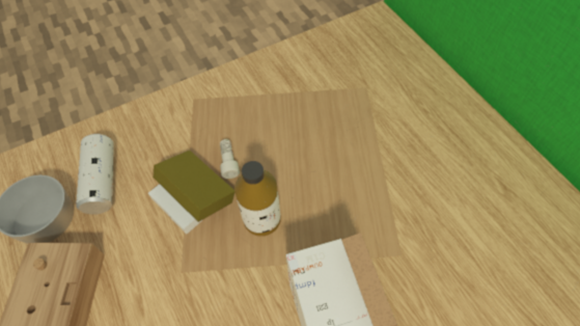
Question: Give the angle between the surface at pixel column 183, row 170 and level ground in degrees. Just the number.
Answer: 24

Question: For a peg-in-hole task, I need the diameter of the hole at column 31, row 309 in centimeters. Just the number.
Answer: 1.2

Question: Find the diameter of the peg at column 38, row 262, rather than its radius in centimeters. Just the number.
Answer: 1.4

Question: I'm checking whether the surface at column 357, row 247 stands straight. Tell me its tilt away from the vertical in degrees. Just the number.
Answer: 78

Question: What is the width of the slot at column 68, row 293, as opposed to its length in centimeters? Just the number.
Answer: 1.4

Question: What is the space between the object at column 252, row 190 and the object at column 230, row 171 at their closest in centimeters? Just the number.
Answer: 5.9

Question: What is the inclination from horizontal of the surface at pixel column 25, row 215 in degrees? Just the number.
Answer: 0

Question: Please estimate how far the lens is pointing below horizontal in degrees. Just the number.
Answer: 58

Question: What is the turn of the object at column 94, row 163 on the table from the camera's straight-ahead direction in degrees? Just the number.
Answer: 8

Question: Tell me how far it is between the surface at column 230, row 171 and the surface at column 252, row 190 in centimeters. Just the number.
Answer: 15.3

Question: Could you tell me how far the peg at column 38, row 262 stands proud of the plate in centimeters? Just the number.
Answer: 1.2

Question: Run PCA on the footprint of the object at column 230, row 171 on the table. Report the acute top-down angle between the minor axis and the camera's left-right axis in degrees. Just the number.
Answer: 10

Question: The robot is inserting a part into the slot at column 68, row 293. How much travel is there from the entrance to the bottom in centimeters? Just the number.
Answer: 0.9

